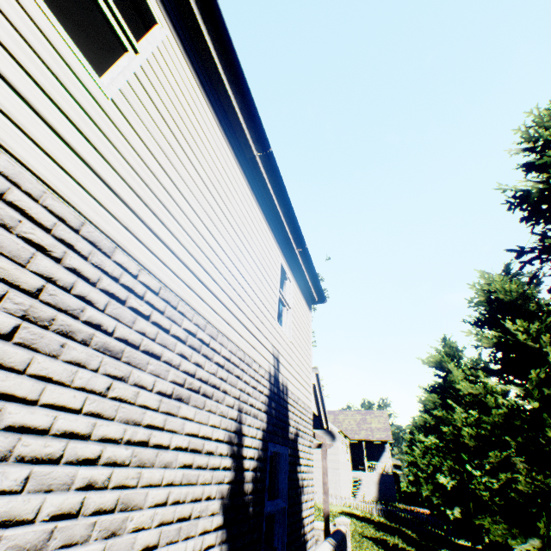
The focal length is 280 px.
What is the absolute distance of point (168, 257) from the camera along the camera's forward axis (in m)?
2.50

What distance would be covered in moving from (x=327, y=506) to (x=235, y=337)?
26.0ft

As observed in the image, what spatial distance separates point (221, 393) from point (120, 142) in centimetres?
258

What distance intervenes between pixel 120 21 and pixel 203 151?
1312mm

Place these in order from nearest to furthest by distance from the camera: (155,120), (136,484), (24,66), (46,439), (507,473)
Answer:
(46,439) < (24,66) < (136,484) < (155,120) < (507,473)

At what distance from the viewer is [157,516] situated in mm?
1991

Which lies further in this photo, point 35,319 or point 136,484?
point 136,484

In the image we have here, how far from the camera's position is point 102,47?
368cm

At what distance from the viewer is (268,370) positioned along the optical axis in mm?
4457

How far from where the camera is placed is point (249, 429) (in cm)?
354

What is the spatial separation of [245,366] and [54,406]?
2428 millimetres

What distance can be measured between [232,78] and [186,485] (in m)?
4.82

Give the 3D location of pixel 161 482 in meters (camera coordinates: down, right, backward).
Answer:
(1.56, -0.86, -2.07)

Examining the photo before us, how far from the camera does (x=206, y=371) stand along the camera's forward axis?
111 inches

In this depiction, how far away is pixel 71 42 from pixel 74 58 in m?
0.09

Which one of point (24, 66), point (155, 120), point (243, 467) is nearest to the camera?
point (24, 66)

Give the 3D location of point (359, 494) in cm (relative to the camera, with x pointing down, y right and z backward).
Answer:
(2639, 1011, -3319)

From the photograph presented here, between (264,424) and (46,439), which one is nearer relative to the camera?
(46,439)

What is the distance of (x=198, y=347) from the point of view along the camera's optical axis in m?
2.75

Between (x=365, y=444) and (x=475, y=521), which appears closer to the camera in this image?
(x=475, y=521)

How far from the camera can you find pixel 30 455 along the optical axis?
1.33 metres

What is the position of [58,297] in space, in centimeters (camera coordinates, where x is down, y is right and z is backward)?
(12, -123, -155)

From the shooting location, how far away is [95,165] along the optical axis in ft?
6.27
